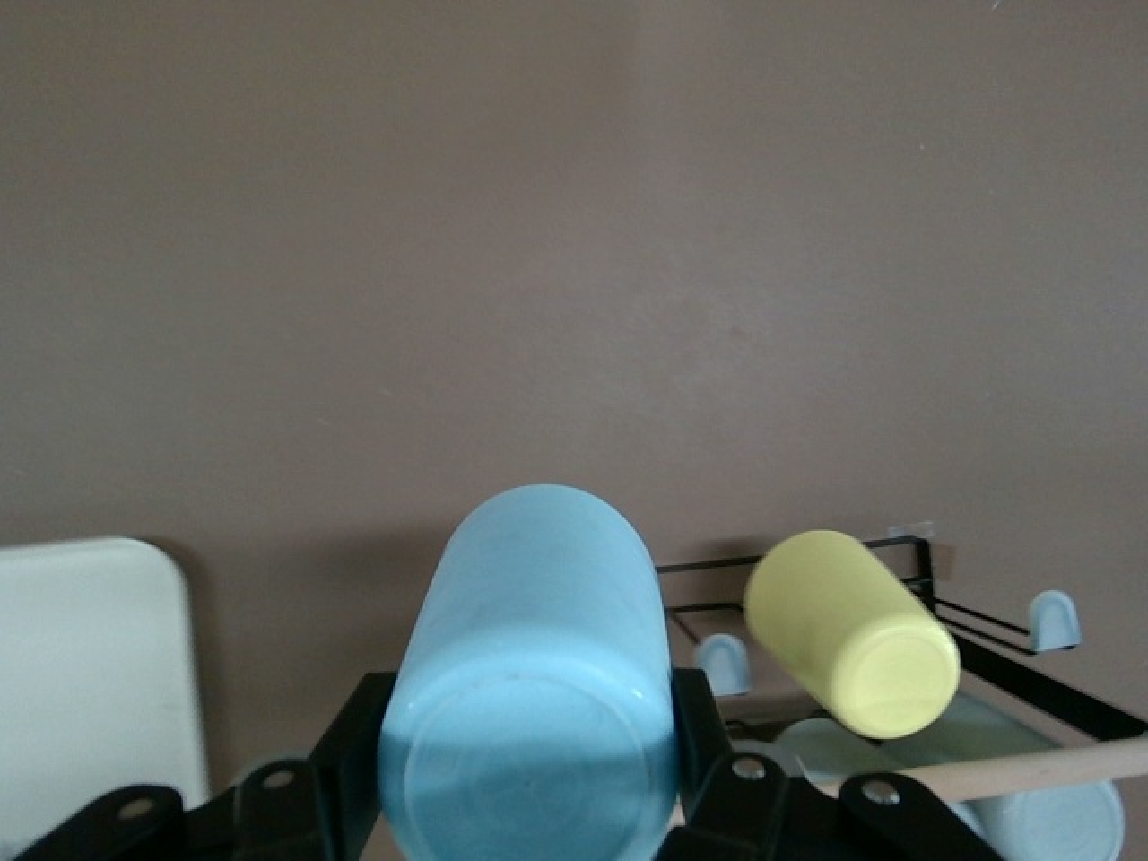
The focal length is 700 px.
- What's nearer the camera in this picture, the light blue cup near column 530, row 682 or the beige tray near column 92, row 664?
- the light blue cup
- Give me a length estimate for the yellow cup near column 852, row 628. Roughly is fine.
- roughly 0.10 m
- Do you know how wide the yellow cup near column 852, row 628 is? Roughly is fine.
- roughly 0.06 m
